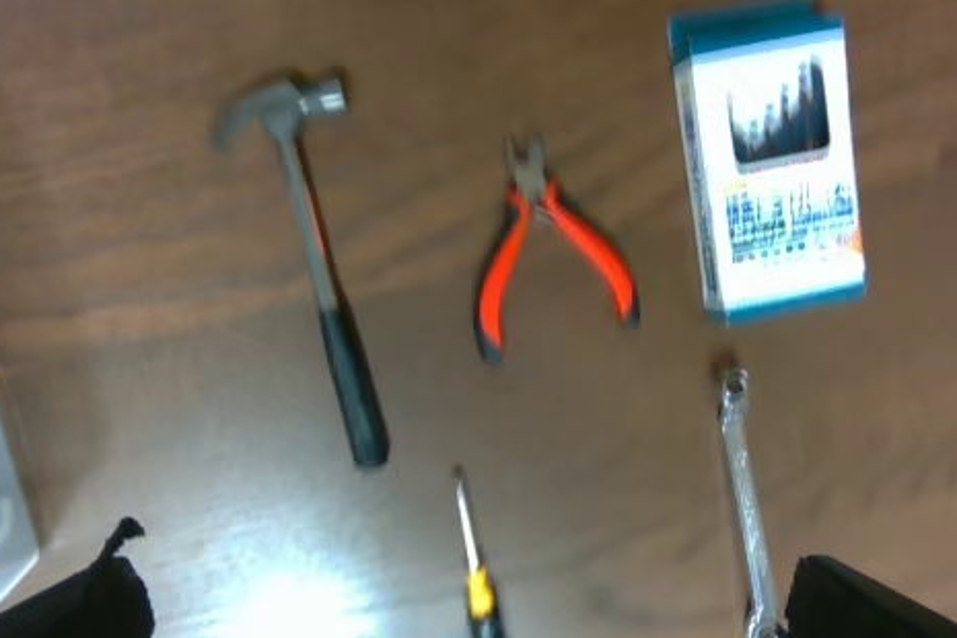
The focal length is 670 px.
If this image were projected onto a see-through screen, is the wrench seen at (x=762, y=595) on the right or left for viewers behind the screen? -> left
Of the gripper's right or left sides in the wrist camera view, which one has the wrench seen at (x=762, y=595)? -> right
